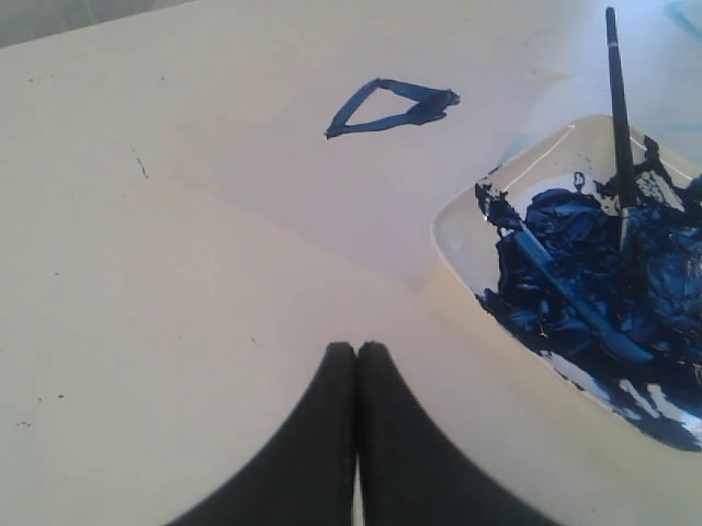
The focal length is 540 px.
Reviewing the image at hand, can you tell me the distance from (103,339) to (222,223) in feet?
0.401

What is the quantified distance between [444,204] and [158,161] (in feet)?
0.826

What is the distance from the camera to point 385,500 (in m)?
0.064

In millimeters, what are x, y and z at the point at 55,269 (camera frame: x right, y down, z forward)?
(-217, 23, 402)

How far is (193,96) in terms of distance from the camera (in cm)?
53.4

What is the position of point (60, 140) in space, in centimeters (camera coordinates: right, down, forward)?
(-25.9, -8.8, 49.0)

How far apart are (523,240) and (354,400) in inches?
13.95

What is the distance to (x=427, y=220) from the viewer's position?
438 mm

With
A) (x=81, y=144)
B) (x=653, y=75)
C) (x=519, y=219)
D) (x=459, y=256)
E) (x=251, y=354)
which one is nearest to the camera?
(x=251, y=354)

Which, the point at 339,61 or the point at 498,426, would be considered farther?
the point at 339,61

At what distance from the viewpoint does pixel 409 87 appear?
554 mm

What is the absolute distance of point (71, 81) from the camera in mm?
546

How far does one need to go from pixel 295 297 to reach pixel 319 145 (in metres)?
0.166

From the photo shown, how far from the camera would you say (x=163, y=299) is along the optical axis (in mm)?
387

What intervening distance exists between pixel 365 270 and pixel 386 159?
0.408 ft

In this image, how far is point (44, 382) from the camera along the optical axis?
0.347m

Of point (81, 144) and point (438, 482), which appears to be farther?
point (81, 144)

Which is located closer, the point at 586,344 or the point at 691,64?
the point at 586,344

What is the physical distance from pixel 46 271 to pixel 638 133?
490mm

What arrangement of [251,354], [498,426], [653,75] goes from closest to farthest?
1. [498,426]
2. [251,354]
3. [653,75]

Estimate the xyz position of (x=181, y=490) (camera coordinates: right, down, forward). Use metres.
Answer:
(-0.095, 0.143, 0.309)

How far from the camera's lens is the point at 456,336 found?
14.62 inches

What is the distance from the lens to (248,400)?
34.2cm
